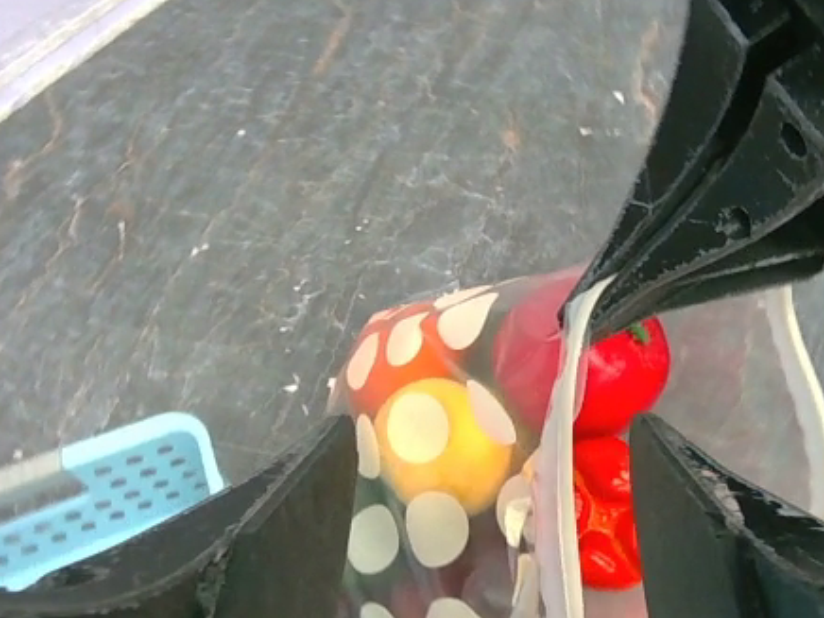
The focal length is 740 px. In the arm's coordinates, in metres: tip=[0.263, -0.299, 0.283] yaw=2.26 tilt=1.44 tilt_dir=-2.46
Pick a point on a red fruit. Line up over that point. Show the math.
Red fruit: pixel (609, 556)
Where the gripper would land: (492, 600)
Offset right in the picture ≈ 0.048 m
Offset up in the picture ≈ 0.019 m
Picture right, in the arm's axes = (cos(yaw), sin(yaw)) = (cos(2.26), sin(2.26)) = (-0.636, 0.772)
Picture up, in the arm's axes = (-sin(yaw), cos(yaw)) = (-0.772, -0.636)
Move = offset right × picture right + offset up × picture up = 0.048 × (-0.636, 0.772) + 0.019 × (-0.772, -0.636) = (-0.045, 0.025) m
Goal = tip + move = (0.263, -0.299) + (-0.045, 0.025) = (0.218, -0.274) m
Distance to move = √((-0.045)² + 0.025²) = 0.051 m
Lined up to begin with (within 0.02 m)? 0.051 ≥ 0.02, so no
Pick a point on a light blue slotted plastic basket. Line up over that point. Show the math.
Light blue slotted plastic basket: pixel (4, 528)
Where the gripper would land: (492, 600)
Offset right in the picture ≈ -0.234 m
Offset up in the picture ≈ 0.048 m
Picture right, in the arm's axes = (cos(yaw), sin(yaw)) = (cos(2.26), sin(2.26)) = (-0.636, 0.772)
Picture up, in the arm's axes = (-sin(yaw), cos(yaw)) = (-0.772, -0.636)
Move = offset right × picture right + offset up × picture up = -0.234 × (-0.636, 0.772) + 0.048 × (-0.772, -0.636) = (0.112, -0.211) m
Goal = tip + move = (0.263, -0.299) + (0.112, -0.211) = (0.375, -0.510) m
Distance to move = √(0.112² + (-0.211)²) = 0.239 m
Lined up to begin with (within 0.02 m)? 0.239 ≥ 0.02, so no
